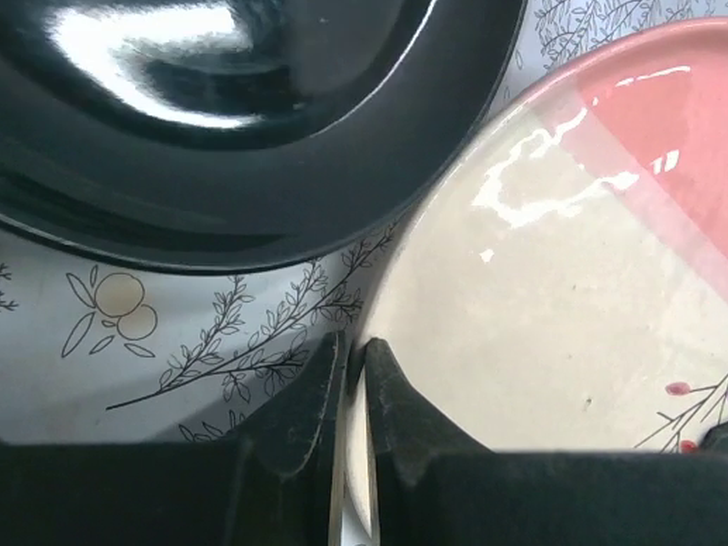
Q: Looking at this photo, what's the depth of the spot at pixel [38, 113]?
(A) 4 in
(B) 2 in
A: A
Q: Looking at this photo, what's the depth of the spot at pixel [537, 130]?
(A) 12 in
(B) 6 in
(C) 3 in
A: B
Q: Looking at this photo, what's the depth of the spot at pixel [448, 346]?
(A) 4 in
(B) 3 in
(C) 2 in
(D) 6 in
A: D
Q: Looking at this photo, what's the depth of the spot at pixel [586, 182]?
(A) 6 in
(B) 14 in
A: A
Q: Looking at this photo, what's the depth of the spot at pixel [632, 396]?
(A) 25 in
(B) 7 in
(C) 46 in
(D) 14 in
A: B
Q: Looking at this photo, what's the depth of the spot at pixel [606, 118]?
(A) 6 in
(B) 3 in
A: A
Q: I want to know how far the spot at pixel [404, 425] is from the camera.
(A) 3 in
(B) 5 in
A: A
